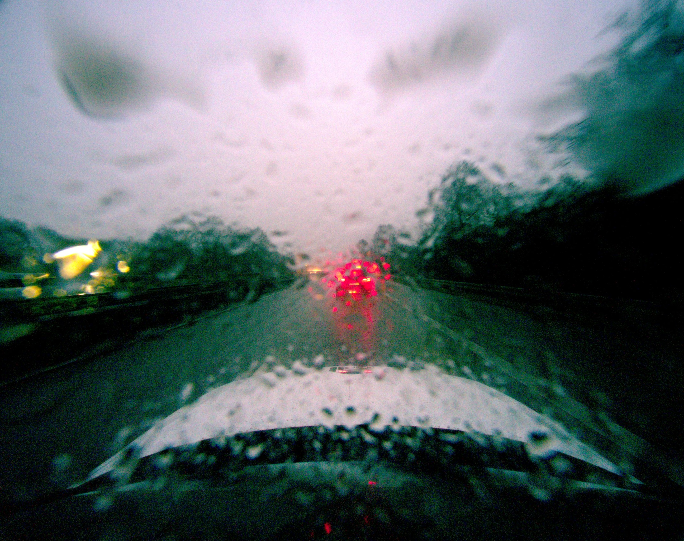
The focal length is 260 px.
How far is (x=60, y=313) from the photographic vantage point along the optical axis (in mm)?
5915

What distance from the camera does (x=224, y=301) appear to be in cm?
1221

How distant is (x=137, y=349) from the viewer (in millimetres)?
5138

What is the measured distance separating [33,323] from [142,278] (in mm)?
2659

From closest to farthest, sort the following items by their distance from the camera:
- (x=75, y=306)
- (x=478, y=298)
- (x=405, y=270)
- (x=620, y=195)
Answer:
1. (x=75, y=306)
2. (x=478, y=298)
3. (x=620, y=195)
4. (x=405, y=270)

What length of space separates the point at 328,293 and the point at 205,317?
5.03 m

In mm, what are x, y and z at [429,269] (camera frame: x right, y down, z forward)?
(13409, 75, 41579)

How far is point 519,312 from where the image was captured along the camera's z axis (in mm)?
9357

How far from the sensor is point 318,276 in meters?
48.0

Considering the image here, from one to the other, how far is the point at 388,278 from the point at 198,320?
4159 centimetres

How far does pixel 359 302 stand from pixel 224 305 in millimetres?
6348

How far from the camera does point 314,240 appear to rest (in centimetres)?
4780

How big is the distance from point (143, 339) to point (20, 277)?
2559 millimetres

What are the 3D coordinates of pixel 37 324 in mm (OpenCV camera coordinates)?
(-7641, 1354, 6332)

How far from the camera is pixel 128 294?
7.85m

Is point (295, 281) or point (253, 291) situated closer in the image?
point (253, 291)

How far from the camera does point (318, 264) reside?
48.1 metres

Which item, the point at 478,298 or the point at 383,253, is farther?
the point at 383,253

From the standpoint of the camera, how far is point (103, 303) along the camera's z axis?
700 cm

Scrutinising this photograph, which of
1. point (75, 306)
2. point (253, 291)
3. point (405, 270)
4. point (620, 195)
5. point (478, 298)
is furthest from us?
point (405, 270)

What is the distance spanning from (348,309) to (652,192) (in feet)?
75.2

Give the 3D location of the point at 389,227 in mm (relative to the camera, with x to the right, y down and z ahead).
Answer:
(7964, -7493, 47242)

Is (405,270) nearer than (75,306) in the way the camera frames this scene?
No
